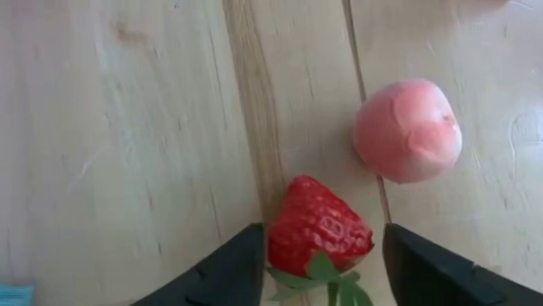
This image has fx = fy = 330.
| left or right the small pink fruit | right |
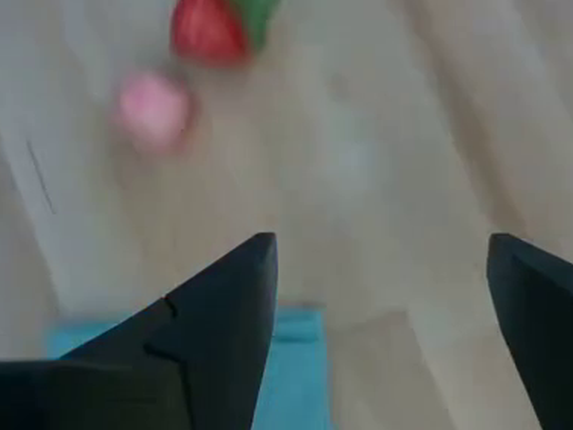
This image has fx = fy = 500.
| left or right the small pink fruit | left |
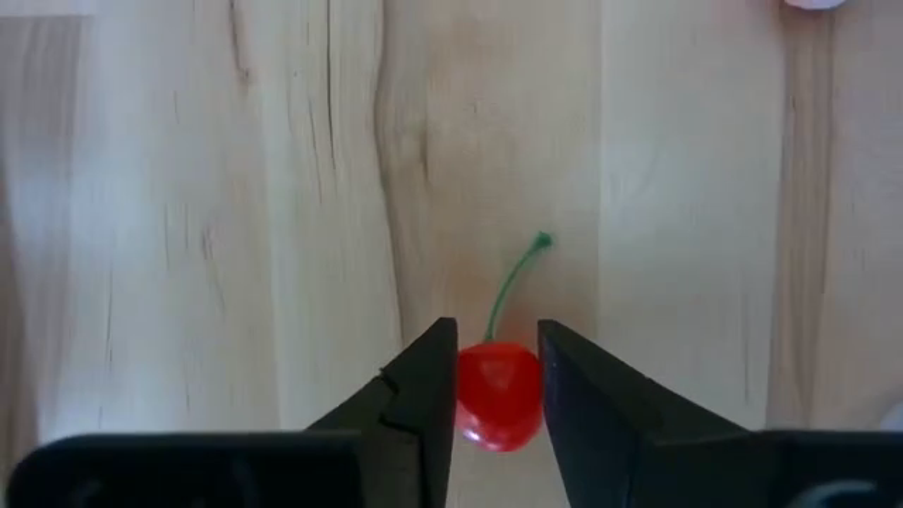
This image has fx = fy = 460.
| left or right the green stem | right |
